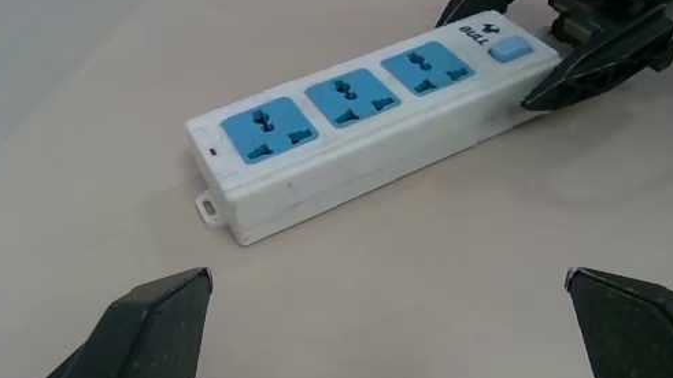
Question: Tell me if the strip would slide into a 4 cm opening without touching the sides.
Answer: No

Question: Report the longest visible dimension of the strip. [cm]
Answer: 16.9 cm

